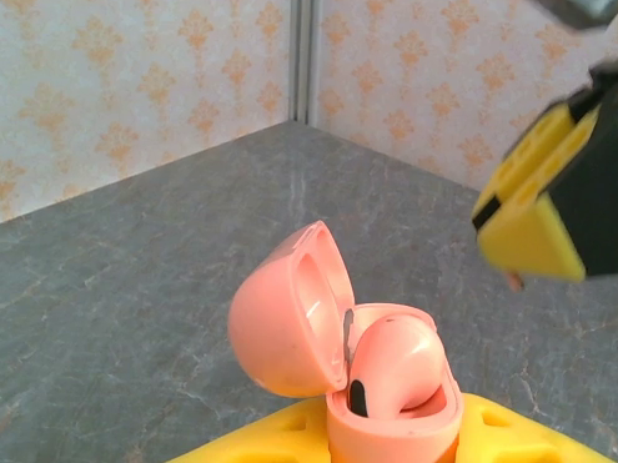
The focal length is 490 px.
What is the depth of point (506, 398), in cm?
41.7
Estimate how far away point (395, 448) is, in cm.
6.7
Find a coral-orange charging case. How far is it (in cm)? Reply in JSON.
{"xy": [294, 337], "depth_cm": 6.5}
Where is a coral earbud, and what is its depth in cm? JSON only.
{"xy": [398, 356], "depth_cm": 7.5}
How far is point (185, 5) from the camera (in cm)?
64.4
